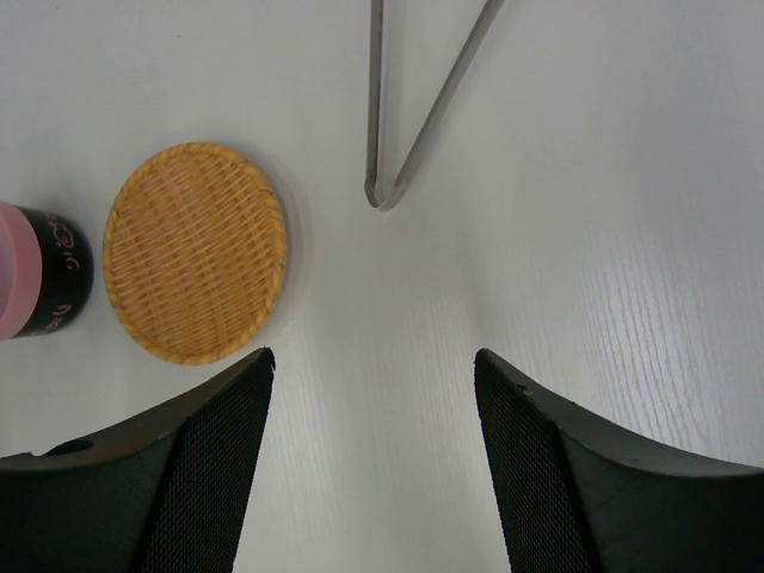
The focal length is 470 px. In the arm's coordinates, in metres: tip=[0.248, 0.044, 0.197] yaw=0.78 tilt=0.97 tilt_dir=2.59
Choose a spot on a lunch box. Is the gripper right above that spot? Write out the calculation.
Lunch box: pixel (54, 277)
Spot straight below the gripper: (459, 333)
Error right in the image ≈ -0.338 m
Error up in the image ≈ 0.042 m
Image right, in the arm's axes = (cos(yaw), sin(yaw)) = (cos(0.78), sin(0.78)) = (0.711, 0.703)
Image up, in the arm's axes = (-sin(yaw), cos(yaw)) = (-0.703, 0.711)
Move = error right × image right + error up × image up = -0.338 × (0.711, 0.703) + 0.042 × (-0.703, 0.711) = (-0.270, -0.208) m
Goal = tip + move = (0.248, 0.044) + (-0.270, -0.208) = (-0.022, -0.164) m
Distance to move = √((-0.270)² + (-0.208)²) = 0.341 m
Lined up (within 0.02 m)? 0.341 ≥ 0.02, so no
